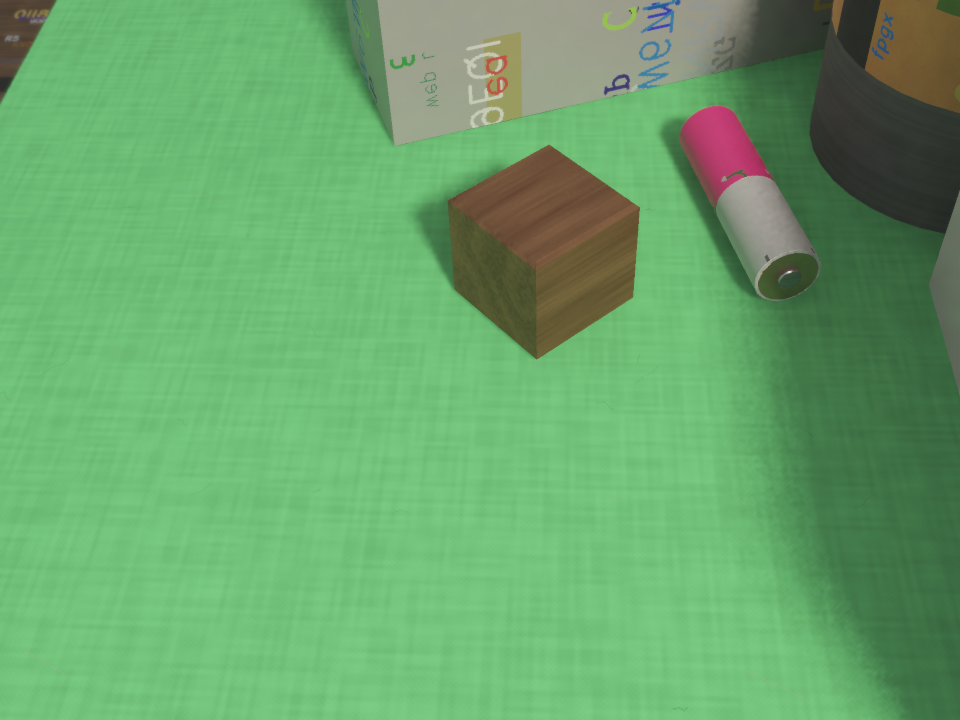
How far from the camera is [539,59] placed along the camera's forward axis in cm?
36.6

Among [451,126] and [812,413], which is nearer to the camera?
[812,413]

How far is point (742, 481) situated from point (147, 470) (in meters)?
0.14

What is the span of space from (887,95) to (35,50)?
0.938ft

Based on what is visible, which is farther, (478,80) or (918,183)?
(478,80)

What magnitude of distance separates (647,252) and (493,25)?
0.271 feet

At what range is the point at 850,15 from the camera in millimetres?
322

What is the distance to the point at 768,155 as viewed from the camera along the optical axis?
14.28 inches

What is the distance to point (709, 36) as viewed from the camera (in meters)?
0.38

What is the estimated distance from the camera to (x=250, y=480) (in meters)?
0.29

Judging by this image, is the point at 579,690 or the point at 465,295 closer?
the point at 579,690

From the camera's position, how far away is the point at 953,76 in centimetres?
30.2

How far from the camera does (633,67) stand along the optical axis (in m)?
0.38

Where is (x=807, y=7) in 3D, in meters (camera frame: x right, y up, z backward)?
(0.105, 0.114, -0.384)

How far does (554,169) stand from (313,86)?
12.3 cm

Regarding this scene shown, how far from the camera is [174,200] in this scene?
360 mm

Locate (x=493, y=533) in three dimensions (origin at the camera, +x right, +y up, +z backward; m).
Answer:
(0.003, -0.040, -0.275)
